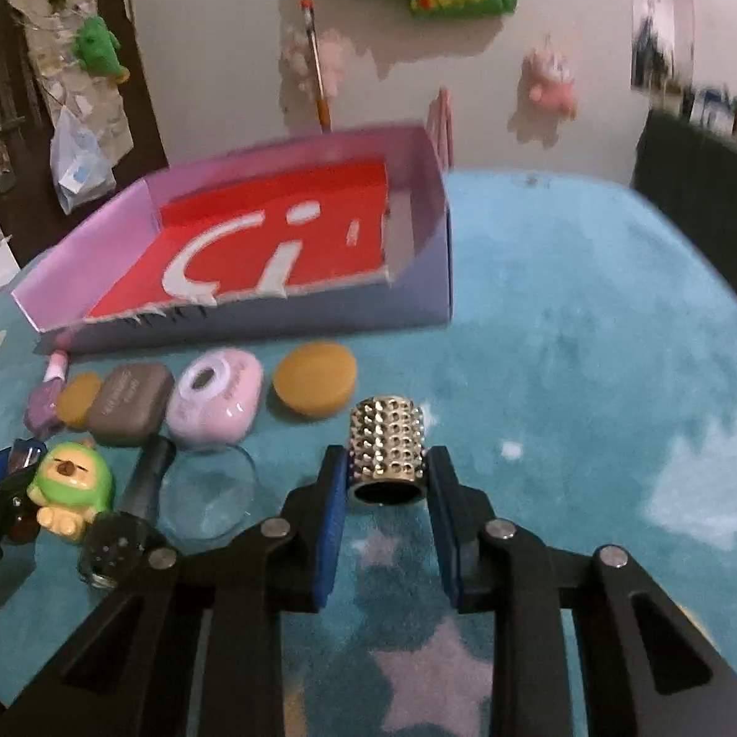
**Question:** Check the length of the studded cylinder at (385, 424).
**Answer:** Somewhere around 0.037 m.

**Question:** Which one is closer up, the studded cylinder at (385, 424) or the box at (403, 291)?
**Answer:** The studded cylinder is the nearer one.

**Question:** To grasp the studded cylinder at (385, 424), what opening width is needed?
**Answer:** Somewhere near 0.024 m.

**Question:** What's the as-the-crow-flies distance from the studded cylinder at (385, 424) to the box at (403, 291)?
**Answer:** 0.075 m or so.

